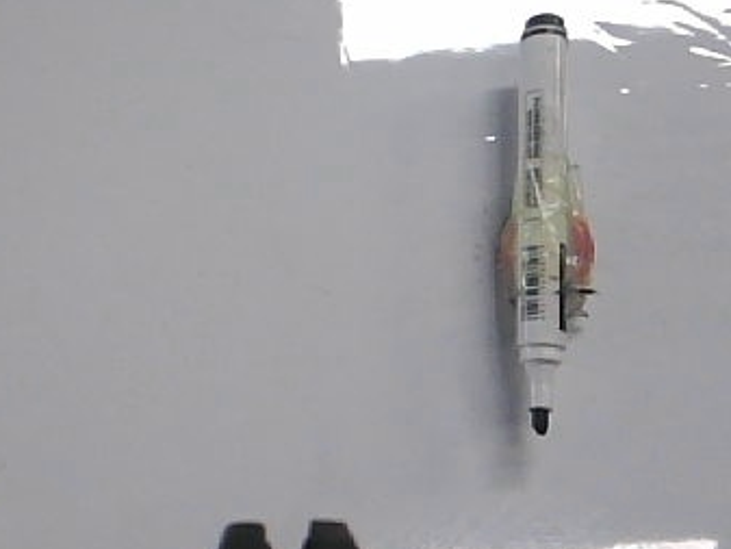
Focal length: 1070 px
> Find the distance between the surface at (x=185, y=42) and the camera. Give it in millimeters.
Approx. 364 mm.
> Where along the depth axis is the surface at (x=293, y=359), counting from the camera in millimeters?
Approx. 334 mm.
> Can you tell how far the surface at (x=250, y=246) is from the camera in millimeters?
Approx. 344 mm.
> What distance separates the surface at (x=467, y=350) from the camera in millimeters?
Approx. 339 mm.
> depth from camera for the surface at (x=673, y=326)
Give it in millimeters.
Approx. 347 mm.
